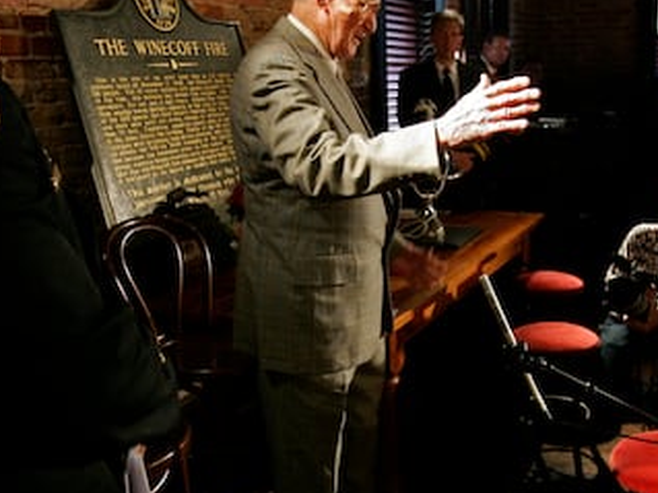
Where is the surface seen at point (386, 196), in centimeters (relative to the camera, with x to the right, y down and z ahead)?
(16, -14, 212)

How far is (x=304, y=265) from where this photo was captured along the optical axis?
1.96 m

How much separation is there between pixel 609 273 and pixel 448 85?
6.12 ft

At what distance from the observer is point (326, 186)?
1.72 metres

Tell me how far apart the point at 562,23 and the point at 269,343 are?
7.24m

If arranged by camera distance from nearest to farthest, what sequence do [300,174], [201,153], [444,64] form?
[300,174] → [201,153] → [444,64]

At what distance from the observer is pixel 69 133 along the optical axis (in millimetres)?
2758

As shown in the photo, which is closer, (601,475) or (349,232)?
(349,232)

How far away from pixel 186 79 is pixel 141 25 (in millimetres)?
274

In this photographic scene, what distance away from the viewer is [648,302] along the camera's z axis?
3517 mm

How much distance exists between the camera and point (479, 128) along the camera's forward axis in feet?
5.28

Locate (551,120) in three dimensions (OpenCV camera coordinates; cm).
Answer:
(184, -104, 628)

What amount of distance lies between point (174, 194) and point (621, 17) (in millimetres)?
6607

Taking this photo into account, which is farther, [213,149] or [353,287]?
[213,149]

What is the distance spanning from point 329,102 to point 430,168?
1.47ft

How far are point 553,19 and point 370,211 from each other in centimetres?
705

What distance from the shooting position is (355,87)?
4794 mm

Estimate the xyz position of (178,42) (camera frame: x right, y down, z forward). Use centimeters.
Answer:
(-58, -79, 310)

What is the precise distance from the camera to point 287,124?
1809mm

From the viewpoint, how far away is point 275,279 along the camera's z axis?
6.55 ft

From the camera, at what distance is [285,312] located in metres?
1.99

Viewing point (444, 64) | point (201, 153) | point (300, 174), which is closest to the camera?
point (300, 174)

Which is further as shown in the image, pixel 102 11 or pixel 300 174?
pixel 102 11
